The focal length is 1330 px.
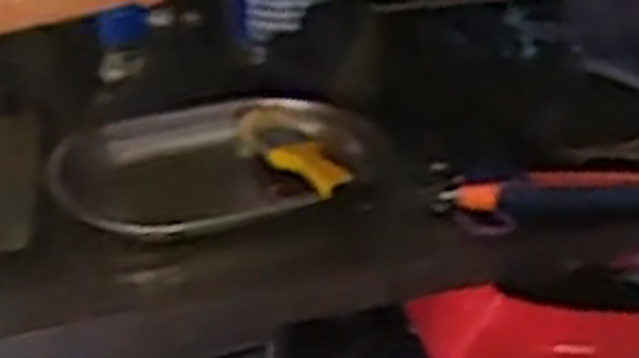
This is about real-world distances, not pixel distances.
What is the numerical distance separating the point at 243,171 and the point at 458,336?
193mm

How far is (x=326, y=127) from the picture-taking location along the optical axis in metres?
0.91

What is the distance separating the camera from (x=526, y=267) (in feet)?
2.64

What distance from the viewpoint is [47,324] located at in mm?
703

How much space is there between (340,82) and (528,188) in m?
0.18

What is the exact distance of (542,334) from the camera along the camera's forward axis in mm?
987

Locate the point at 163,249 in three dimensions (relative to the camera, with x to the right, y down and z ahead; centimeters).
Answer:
(-9.2, 4.2, 79.1)

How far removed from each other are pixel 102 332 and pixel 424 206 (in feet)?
0.79

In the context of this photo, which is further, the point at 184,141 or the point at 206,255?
the point at 184,141

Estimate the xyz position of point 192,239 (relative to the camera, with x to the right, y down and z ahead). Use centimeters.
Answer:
(-7.6, 3.6, 79.6)

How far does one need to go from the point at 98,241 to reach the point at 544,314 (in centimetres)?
35.9

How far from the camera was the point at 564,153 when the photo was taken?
0.86 m

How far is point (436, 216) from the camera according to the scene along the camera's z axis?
2.798 ft

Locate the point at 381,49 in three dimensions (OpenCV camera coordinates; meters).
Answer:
(0.045, -0.094, 0.967)

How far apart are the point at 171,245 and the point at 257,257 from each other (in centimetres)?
5.2

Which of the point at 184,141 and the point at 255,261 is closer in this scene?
the point at 255,261

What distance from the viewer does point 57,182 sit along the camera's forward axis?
857 mm

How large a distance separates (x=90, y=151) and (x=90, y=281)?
0.499 ft

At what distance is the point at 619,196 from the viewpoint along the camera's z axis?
0.83m

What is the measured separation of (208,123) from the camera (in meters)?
0.92

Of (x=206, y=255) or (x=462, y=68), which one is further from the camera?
(x=462, y=68)
